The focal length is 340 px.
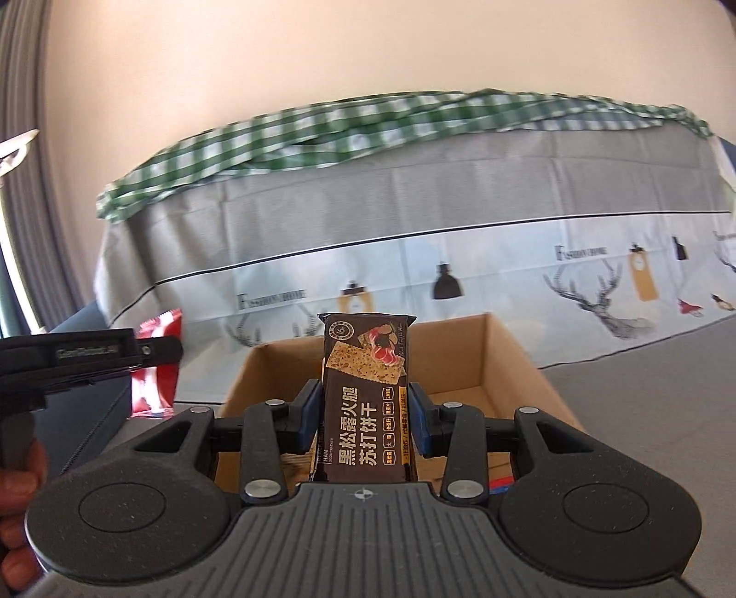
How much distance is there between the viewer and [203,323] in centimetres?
61.1

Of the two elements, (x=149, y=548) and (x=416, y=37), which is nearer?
(x=149, y=548)

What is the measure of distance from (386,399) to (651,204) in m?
0.841

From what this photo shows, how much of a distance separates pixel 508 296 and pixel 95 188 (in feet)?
3.622

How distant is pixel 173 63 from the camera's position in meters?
0.613

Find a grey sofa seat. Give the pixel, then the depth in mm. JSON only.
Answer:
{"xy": [644, 396], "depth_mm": 345}

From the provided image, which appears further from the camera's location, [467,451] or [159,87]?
[159,87]

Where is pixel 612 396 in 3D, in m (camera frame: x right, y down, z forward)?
(0.336, 0.119, 0.367)

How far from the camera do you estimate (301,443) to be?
0.093 metres

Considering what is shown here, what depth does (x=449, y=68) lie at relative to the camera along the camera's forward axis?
2.042ft

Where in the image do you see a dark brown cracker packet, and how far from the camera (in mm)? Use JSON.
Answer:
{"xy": [366, 400], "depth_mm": 128}

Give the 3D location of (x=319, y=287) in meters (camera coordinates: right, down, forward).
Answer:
(-0.084, -0.040, 0.622)

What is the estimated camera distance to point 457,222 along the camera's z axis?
0.599 metres

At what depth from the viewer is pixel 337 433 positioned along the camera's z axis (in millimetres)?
120

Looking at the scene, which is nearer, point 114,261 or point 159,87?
point 114,261

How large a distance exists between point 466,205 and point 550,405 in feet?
1.465

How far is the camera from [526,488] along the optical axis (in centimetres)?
5.4

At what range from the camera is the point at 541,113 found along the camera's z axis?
21.60 inches

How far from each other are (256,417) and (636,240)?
2.660 feet
